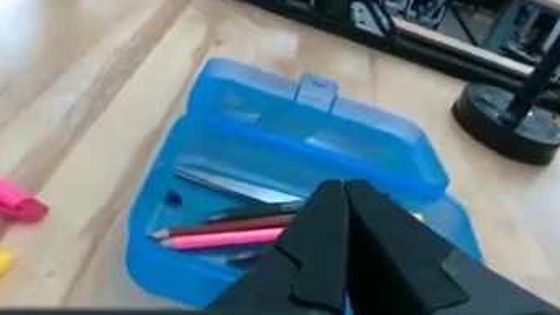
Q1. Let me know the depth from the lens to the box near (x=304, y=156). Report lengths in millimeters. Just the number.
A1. 389

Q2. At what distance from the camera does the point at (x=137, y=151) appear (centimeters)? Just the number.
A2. 37.5

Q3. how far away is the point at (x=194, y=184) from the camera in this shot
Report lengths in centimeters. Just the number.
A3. 36.5

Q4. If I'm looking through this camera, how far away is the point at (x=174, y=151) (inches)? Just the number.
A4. 14.3

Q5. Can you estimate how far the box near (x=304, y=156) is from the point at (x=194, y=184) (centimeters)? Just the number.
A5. 8.2

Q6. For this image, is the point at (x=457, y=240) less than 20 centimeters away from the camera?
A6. nope

